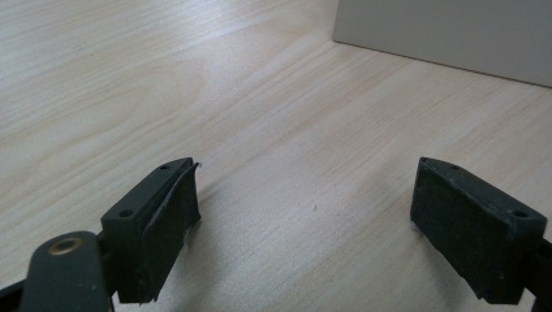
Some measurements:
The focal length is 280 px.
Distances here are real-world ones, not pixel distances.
How far do you reckon the spot at (210, 38) is from the spot at (268, 252)?
115 millimeters
Find the depth of the spot at (3, 102).
129 millimeters
between the spot at (91, 125) and the spot at (456, 208) which is further from camera
the spot at (91, 125)
Would you say the grey plate @ (456, 33) lies more than 70 millimeters from where the camera is? (Y/N)
Y
I need the actual distance from the spot at (91, 125) to the grey plate @ (456, 33), not the on-screen one.
169 millimeters
I want to know how far the spot at (268, 252) is from the camera.
97 millimeters
Which one is closer to the lens, the spot at (350, 150) or the spot at (210, 38), in this image?
the spot at (350, 150)
Measure how far the spot at (3, 102) and the spot at (180, 78) are from each other.
81 millimeters
